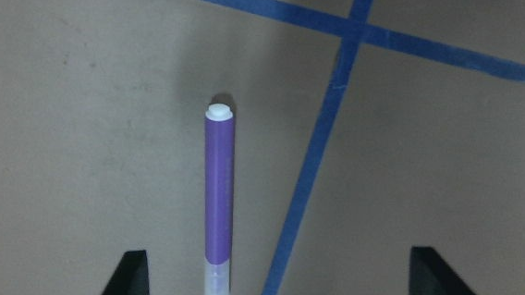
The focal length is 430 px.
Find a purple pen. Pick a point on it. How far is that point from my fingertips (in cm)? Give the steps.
Where the fingertips would meet: pixel (276, 258), depth ≈ 16.0 cm
Purple pen: pixel (218, 116), depth ≈ 23.4 cm
Forward = object depth − fingertip depth = 23.4 − 16.0 = 7.4 cm
Right of the fingertips ≈ -2.6 cm
Down from the fingertips ≈ -5.1 cm
Total distance = √(forward² + right² + down²) = √(7.4² + (-2.6)² + (-5.1)²) = 9.4 cm
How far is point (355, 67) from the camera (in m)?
0.23
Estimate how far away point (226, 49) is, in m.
0.23
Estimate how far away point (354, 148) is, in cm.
24.9
